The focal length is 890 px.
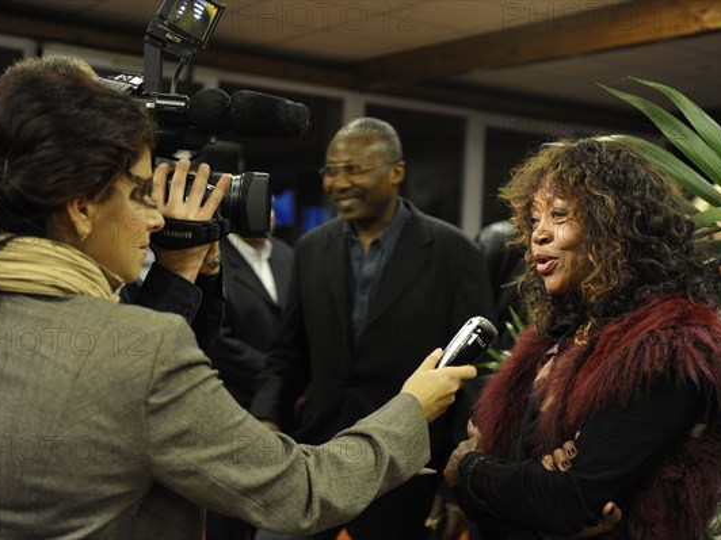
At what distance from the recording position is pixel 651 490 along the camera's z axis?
58.2 inches

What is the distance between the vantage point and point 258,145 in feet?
23.6

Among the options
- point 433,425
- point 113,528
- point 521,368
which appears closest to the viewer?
point 113,528

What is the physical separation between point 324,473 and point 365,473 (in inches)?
2.3

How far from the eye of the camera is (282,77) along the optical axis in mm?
6413

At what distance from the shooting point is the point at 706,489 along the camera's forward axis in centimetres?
147

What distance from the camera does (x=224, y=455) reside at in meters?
1.08

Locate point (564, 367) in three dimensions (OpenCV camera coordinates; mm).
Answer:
(365, 175, 1585)

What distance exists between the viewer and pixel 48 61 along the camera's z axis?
133cm

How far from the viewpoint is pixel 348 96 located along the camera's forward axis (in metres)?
6.96

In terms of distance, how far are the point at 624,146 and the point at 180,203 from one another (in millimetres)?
846

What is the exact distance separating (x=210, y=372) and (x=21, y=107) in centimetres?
40

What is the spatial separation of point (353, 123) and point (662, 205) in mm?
1450

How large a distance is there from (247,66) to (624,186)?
4883 millimetres

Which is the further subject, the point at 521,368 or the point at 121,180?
the point at 521,368

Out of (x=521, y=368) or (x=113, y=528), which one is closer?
(x=113, y=528)

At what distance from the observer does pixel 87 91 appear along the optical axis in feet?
3.67

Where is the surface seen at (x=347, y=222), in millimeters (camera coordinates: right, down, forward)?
(-40, -149, 2781)

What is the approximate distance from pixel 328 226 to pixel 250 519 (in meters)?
1.78

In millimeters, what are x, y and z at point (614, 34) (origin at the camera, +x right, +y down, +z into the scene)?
(1416, -1314, 4931)

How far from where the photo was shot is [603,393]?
1466 millimetres

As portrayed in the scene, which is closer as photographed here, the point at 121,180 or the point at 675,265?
the point at 121,180

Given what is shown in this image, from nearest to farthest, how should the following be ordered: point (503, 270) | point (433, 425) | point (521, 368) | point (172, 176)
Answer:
point (172, 176), point (521, 368), point (433, 425), point (503, 270)
